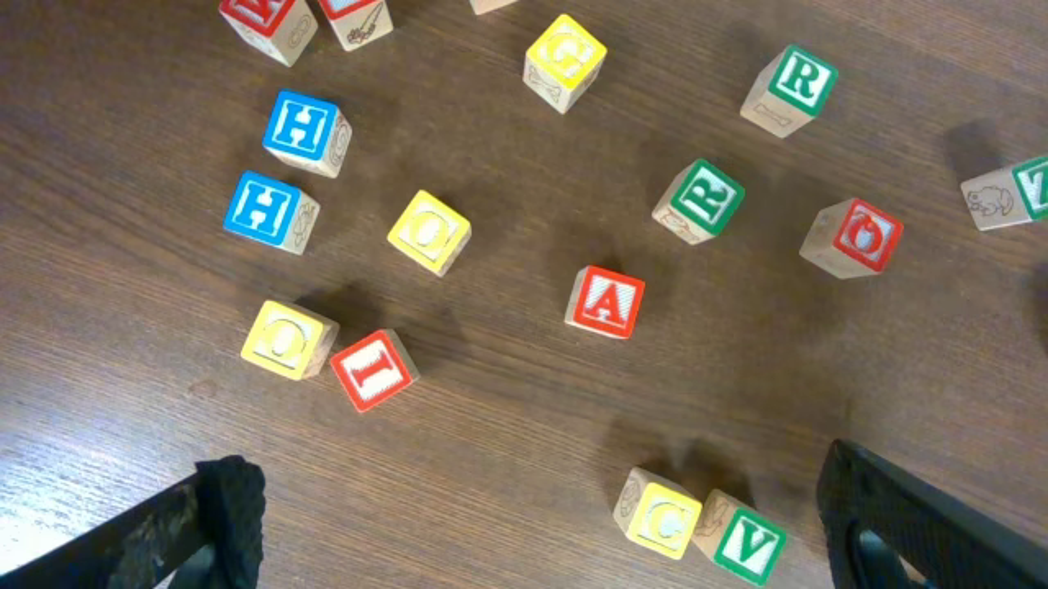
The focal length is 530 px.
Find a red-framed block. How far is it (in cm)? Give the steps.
Position in the image: (377, 370)
Endpoints: (344, 386), (405, 351)
Size in the image = √((405 − 344)² + (386 − 351)²) = 70 px
Physical size ≈ 3.3 cm
Distance = focal length × physical size / size in the image = 530 × 3.3 / 70 = 25.0 cm
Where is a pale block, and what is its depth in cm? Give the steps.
Position in the image: (657, 512)
Endpoints: (620, 497), (692, 529)
Size in the image = √((692 − 620)² + (529 − 497)²) = 79 px
Physical size ≈ 3.8 cm
Distance = focal length × physical size / size in the image = 530 × 3.8 / 79 = 25.5 cm
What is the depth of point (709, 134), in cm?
30.5
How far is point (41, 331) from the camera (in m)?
0.276
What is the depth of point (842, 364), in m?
0.301
